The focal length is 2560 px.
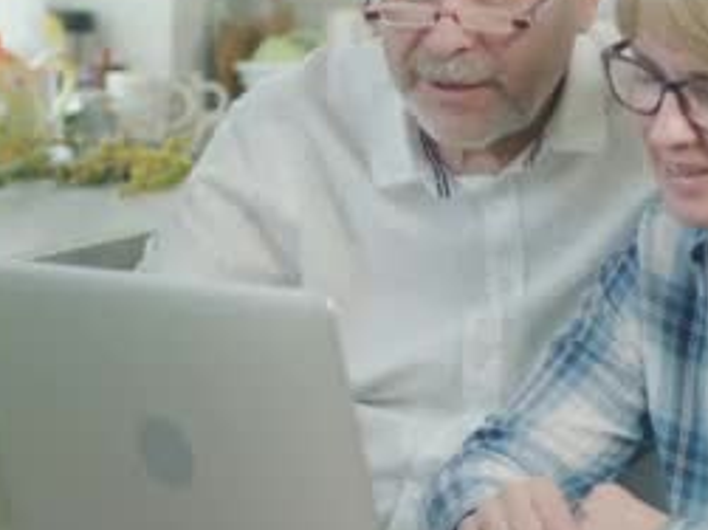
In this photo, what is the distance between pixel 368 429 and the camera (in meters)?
2.18

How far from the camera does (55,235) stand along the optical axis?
262 centimetres

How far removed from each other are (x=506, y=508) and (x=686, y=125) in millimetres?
276

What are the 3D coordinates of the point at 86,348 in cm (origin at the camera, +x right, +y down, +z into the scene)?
(-16, 5, 151)

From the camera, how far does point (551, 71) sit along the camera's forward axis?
2.04 m

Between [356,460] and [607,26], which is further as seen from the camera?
[607,26]

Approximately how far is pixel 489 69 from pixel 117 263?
2.63 feet

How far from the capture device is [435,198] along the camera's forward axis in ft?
7.13

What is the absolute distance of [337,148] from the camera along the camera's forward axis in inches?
88.3

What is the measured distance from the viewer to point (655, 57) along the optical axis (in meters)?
1.66

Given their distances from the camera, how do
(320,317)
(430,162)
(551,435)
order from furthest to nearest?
(430,162) > (551,435) > (320,317)

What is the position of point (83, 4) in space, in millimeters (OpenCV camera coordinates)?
(-452, -435, 4270)

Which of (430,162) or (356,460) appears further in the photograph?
(430,162)

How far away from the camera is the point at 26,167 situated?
10.7ft

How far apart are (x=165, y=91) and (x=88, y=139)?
0.50ft

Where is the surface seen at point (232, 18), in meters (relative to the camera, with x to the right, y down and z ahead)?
(-0.21, -0.43, 4.43)

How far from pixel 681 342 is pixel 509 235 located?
353 millimetres

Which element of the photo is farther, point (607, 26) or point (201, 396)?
point (607, 26)

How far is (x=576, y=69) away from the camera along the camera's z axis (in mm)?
2116

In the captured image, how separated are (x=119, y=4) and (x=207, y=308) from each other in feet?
9.50

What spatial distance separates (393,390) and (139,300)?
0.76m

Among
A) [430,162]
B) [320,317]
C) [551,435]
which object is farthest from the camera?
[430,162]

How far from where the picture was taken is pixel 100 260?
8.69 ft
